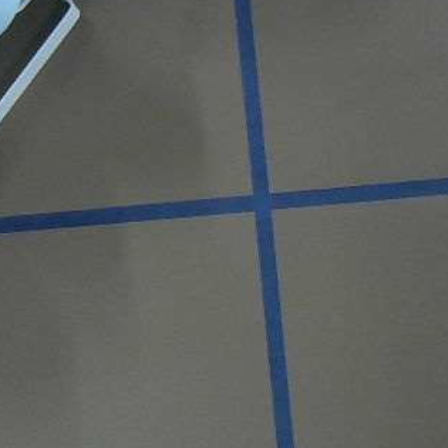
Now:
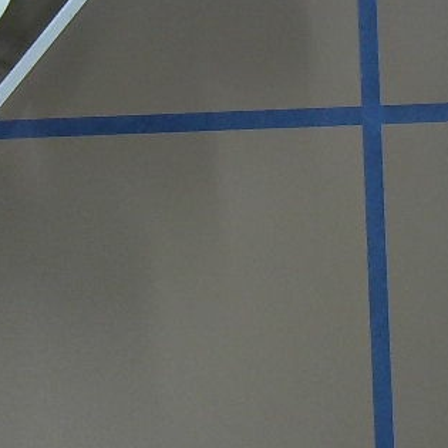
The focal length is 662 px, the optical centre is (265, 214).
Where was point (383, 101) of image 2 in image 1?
[271, 190]
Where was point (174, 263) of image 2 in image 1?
[91, 344]
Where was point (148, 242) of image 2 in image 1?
[68, 326]
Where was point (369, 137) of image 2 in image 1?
[261, 222]
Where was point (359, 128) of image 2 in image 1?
[252, 214]
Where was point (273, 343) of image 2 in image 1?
[184, 411]
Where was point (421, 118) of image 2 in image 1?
[306, 203]
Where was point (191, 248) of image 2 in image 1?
[106, 329]
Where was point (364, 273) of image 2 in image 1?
[262, 344]
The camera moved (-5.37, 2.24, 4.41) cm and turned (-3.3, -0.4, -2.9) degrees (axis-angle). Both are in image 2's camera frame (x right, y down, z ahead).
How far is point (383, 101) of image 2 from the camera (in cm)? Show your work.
In image 1: (271, 190)
Lens distortion: small
With the camera's turn undone = (271, 190) rotated by (3.3, 0.4, 2.9) degrees = (278, 152)
Shift in x = 278 − 383 = -105 px
Pixels from centre = 278 − 265 = 13 px
Depth = (focal length × move right − pixels from centre × move ahead) / shift = (662 × (-5.37) − 13 × 4.41) / (-105) = (-3554.94 − 57.33) / (-105) = -3612.27 / (-105) = 34.4 cm
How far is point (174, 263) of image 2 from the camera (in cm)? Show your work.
In image 1: (91, 344)
Lens distortion: small
With the camera's turn undone = (91, 344) rotated by (3.3, 0.4, 2.9) degrees = (92, 296)
Shift in x = 92 − 174 = -82 px
Pixels from centre = 92 − 265 = -173 px
Depth = (focal length × move right − pixels from centre × move ahead) / shift = (662 × (-5.37) − (-173) × 4.41) / (-82) = (-3554.94 − (-762.93)) / (-82) = -2792.01 / (-82) = 34.0 cm
